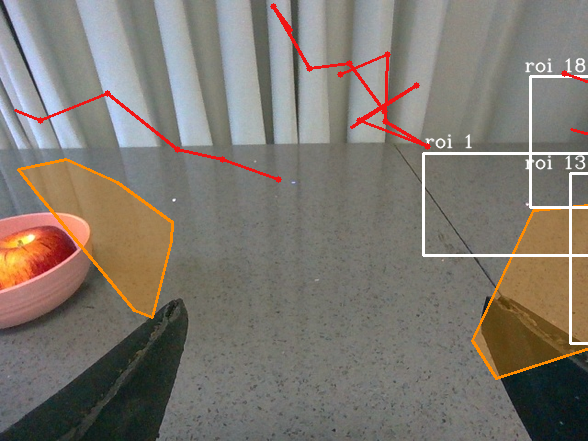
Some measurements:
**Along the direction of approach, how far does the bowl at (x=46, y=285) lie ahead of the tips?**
Roughly 142 mm

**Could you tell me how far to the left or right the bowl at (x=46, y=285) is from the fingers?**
Left: 199 mm

